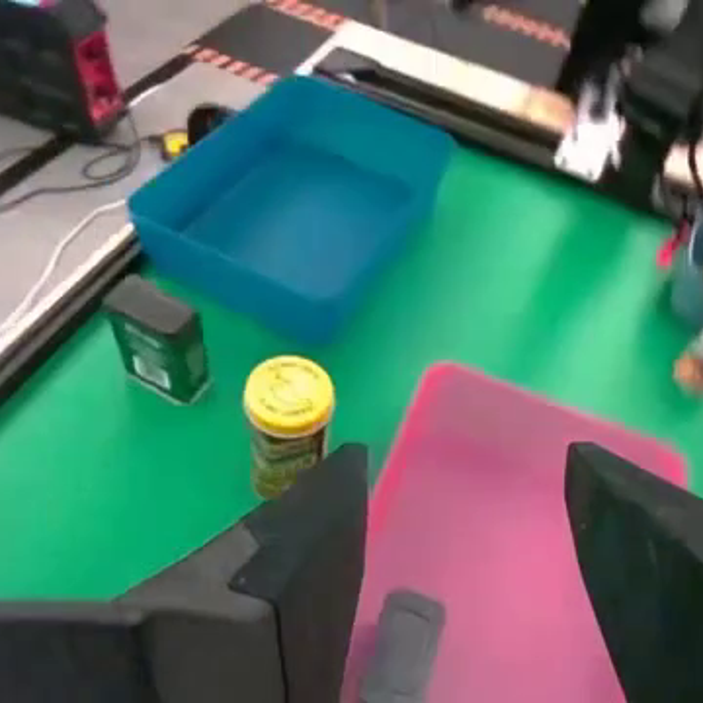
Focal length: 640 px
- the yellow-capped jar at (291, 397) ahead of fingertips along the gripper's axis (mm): 228
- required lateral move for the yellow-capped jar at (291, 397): left
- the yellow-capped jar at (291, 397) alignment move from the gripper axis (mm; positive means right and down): -78, 86
